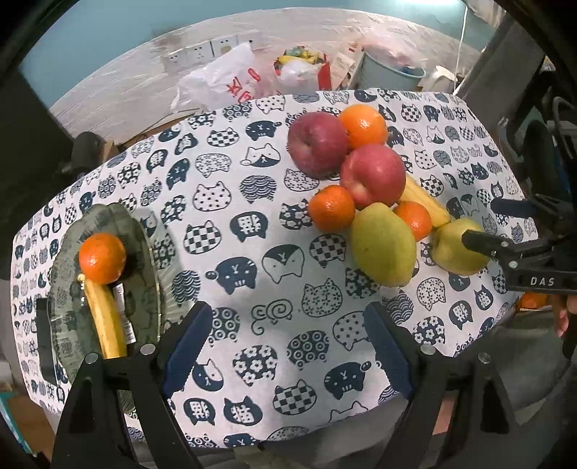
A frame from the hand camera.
<question>What's the camera depth reading for the surface at (344, 290) in mm?</question>
<answer>approx. 218 mm</answer>
<question>How far into the scene is the surface at (300, 286), counting from the camera in mm?</question>
<answer>approx. 214 mm</answer>
<question>Which is closer to the camera if you compare the surface at (437, 292) and the surface at (379, 226)?</question>
<answer>the surface at (379, 226)</answer>
<question>is the banana @ (106, 321) more distant from the lens than the surface at (261, 117)</question>
<answer>no</answer>
<question>Distance of the surface at (261, 117) relative to the banana @ (106, 321) in mm?</question>
<answer>approx. 322 mm</answer>
<question>Looking at this photo, what's the depth of the surface at (340, 232) in mm?</question>
<answer>approx. 237 mm</answer>
